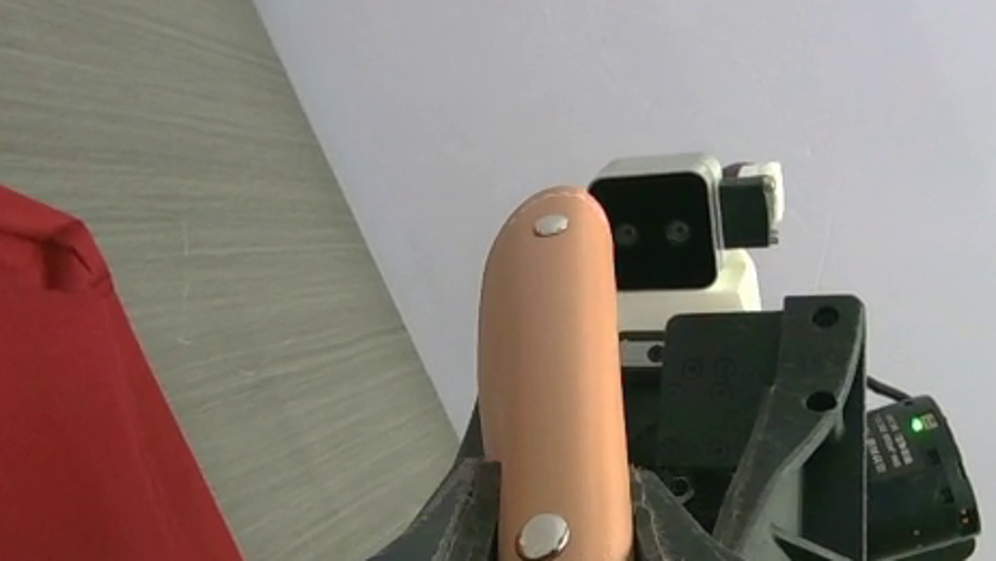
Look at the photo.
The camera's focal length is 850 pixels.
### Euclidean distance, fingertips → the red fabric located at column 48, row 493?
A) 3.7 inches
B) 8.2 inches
B

